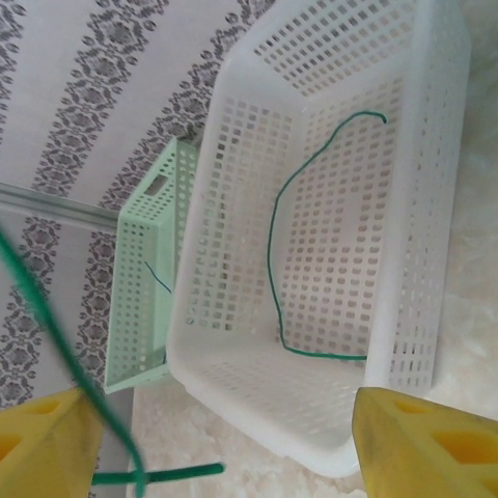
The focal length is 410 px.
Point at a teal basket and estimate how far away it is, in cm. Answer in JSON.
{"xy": [147, 249], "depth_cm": 77.9}
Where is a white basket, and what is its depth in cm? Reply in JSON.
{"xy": [364, 220], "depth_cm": 35.5}
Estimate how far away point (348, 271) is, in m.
0.360
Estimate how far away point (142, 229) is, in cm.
79.1
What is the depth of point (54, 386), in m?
0.751
